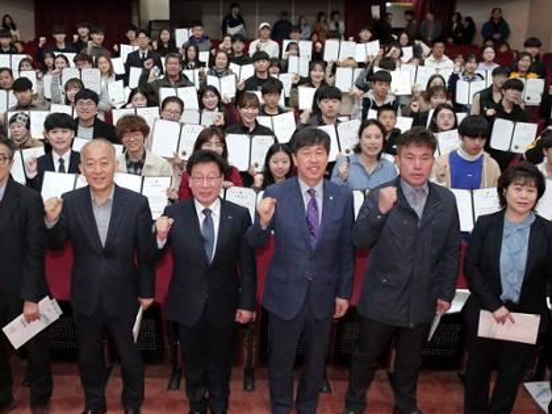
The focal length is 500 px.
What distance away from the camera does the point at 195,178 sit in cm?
248

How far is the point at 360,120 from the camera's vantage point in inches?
208

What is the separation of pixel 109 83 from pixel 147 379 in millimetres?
4182

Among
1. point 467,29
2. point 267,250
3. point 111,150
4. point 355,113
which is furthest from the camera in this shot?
point 467,29

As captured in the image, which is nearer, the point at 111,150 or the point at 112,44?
the point at 111,150

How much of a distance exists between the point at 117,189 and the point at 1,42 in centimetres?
784

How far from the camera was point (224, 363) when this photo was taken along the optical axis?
9.28ft

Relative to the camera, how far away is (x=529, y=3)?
13208mm

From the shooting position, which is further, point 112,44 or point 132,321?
point 112,44

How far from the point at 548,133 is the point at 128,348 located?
11.4ft

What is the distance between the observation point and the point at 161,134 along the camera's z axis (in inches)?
170

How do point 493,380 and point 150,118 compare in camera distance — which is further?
point 150,118

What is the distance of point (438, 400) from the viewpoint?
133 inches

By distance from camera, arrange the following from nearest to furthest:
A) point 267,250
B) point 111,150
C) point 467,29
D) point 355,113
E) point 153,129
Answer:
point 111,150, point 267,250, point 153,129, point 355,113, point 467,29

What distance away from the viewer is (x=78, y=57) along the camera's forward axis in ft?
21.2

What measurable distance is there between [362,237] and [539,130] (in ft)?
16.0

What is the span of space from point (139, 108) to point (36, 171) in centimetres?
149

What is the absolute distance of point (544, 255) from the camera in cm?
267

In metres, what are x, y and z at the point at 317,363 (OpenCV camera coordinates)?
(0.22, 0.86, 2.83)

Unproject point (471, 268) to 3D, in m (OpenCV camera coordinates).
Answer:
(1.03, 0.33, 2.79)

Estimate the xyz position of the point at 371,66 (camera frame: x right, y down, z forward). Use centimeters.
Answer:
(139, -207, 751)

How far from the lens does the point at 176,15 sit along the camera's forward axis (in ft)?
47.1

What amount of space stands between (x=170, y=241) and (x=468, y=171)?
2425 millimetres
